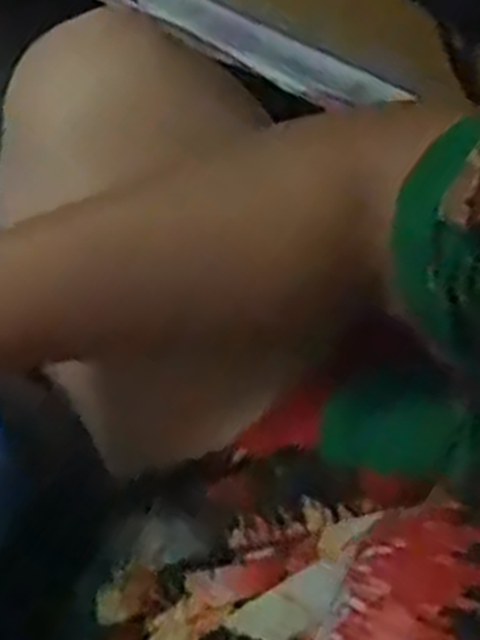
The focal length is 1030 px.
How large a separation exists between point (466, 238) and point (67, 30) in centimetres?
23.5

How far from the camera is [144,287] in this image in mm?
444

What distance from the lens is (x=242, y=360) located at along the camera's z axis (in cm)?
45.8

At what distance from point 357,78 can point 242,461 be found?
0.714 ft

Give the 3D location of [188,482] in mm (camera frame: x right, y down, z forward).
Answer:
(-23, 71, 476)

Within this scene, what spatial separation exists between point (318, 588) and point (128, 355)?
122 millimetres

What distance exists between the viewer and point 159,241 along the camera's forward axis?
0.435 meters

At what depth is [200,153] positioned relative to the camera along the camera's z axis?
0.423m

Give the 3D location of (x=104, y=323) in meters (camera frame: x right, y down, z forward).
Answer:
(-0.059, 0.001, 0.448)

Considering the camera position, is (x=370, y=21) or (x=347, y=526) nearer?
(x=347, y=526)

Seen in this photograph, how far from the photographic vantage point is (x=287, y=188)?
42.2cm

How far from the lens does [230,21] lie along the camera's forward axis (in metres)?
0.557

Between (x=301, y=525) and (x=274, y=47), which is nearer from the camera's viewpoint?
(x=301, y=525)

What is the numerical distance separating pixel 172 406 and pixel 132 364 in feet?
0.086

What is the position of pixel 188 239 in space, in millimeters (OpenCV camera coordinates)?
(-22, -34, 435)

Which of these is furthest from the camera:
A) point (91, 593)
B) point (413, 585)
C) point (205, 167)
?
point (91, 593)

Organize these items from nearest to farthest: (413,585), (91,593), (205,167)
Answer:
(413,585)
(205,167)
(91,593)

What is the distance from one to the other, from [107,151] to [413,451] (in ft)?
0.605

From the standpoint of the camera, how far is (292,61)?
1.833 ft

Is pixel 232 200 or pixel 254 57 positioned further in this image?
pixel 254 57

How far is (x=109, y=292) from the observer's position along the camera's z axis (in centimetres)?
44.2

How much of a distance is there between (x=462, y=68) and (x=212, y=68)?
0.515 ft

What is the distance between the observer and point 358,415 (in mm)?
463
